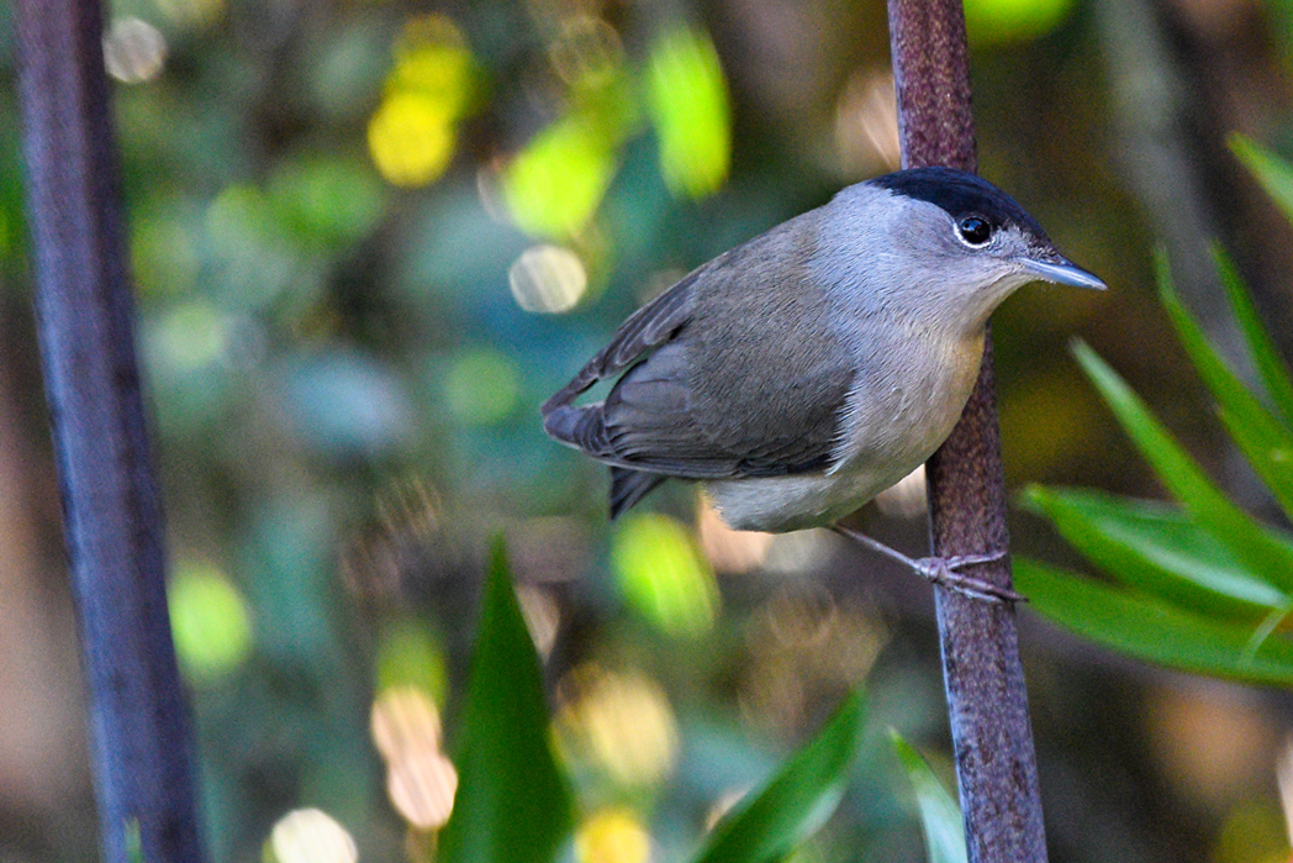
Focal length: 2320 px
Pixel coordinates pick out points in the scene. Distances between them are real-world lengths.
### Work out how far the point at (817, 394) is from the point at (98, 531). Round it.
11 cm

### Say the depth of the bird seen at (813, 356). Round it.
35 cm

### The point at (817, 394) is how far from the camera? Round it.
35 cm

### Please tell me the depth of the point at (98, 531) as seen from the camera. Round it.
27 cm

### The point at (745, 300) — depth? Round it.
36 cm

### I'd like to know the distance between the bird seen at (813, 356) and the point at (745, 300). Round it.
2 cm

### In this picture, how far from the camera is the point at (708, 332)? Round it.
37 cm

